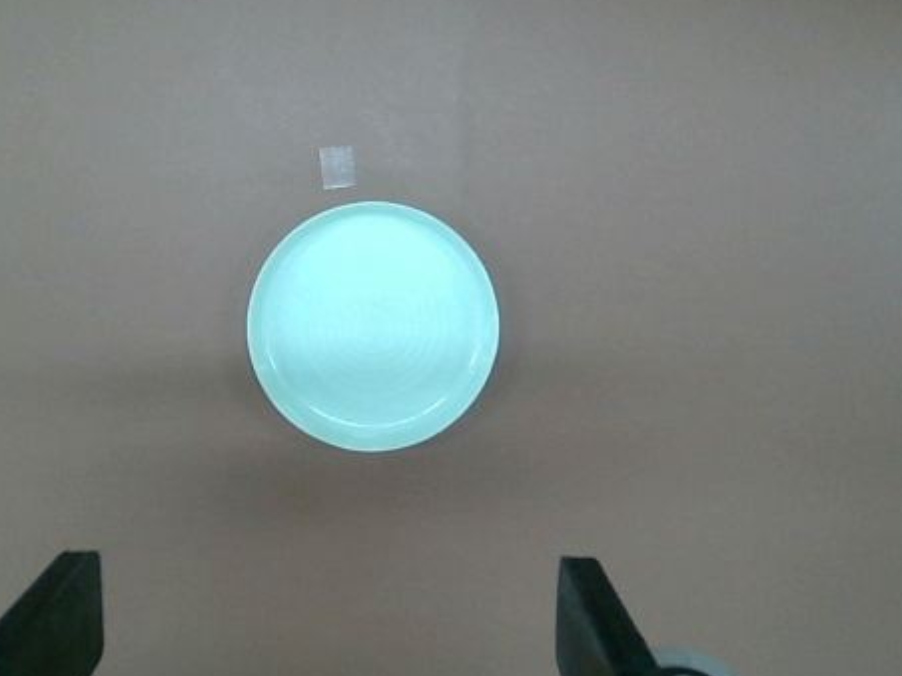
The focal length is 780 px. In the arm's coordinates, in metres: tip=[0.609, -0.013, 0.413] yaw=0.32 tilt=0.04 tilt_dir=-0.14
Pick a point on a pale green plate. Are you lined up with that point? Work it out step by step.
Pale green plate: pixel (370, 304)
Where the gripper would land: (348, 307)
Offset right in the image ≈ 0.016 m
Offset up in the image ≈ 0.002 m
Image right, in the arm's axes = (cos(yaw), sin(yaw)) = (cos(0.32), sin(0.32)) = (0.949, 0.315)
Image up, in the arm's axes = (-sin(yaw), cos(yaw)) = (-0.315, 0.949)
Move = offset right × image right + offset up × image up = 0.016 × (0.949, 0.315) + 0.002 × (-0.315, 0.949) = (0.015, 0.007) m
Goal = tip + move = (0.609, -0.013) + (0.015, 0.007) = (0.624, -0.006) m
Length of the move = √(0.015² + 0.007²) = 0.017 m
Lined up (within 0.02 m)? 0.017 < 0.02, so yes
